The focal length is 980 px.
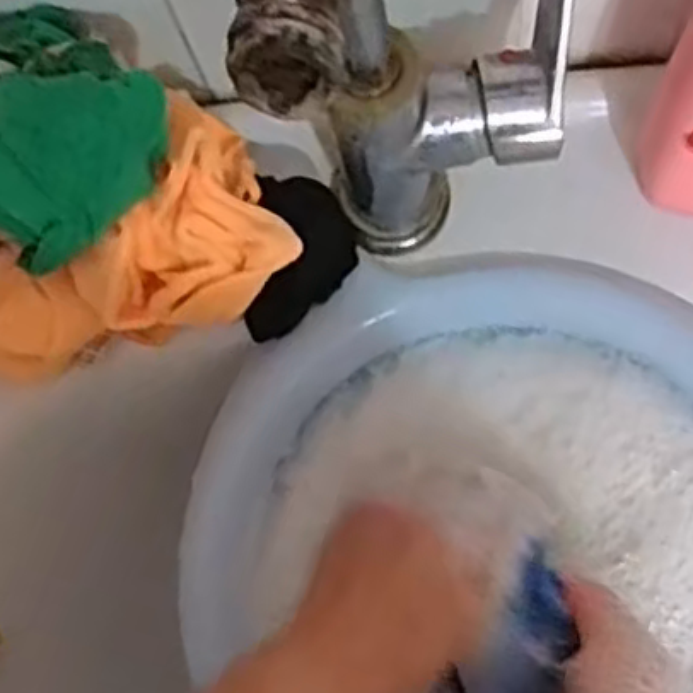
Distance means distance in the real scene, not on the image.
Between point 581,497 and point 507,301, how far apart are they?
10.3 cm

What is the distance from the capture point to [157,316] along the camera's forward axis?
43.7 cm

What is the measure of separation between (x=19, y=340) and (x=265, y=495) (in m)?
0.128

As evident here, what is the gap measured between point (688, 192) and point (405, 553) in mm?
212

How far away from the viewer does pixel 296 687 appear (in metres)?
0.357

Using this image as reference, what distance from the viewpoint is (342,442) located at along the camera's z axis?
1.575 ft

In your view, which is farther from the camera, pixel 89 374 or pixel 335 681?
pixel 89 374

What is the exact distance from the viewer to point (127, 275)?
428mm

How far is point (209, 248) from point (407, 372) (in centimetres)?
11.6

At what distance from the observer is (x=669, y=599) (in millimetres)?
424

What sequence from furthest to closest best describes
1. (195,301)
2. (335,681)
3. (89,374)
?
(89,374) → (195,301) → (335,681)

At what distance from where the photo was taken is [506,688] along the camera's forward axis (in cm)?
37.2

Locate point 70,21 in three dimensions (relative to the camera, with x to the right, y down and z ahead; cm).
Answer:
(-11.2, -13.3, 45.4)

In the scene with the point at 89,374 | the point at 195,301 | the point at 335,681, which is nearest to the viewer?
the point at 335,681

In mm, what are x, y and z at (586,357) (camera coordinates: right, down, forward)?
(115, 6, 462)

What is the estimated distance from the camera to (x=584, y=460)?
44.5cm

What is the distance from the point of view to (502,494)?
40.0cm

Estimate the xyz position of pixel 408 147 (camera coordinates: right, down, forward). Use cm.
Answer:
(2.7, -7.8, 41.1)

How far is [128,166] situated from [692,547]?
28.8 cm

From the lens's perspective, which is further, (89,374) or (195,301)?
(89,374)

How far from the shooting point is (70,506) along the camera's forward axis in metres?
0.532

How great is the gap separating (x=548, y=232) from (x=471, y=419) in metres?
0.098
